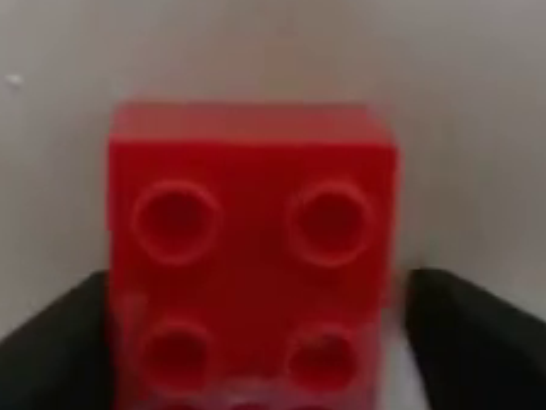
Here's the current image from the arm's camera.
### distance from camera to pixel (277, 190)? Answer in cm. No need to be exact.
Estimated at 8 centimetres.

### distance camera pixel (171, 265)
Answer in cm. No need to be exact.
8 centimetres from the camera.

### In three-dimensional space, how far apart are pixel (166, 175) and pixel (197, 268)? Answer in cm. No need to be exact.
About 1 centimetre apart.

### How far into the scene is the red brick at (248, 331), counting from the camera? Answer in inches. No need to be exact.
The red brick at (248, 331) sits about 3 inches away.

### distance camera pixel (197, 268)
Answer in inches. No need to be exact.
Roughly 3 inches from the viewpoint.

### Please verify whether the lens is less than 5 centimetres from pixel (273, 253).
no

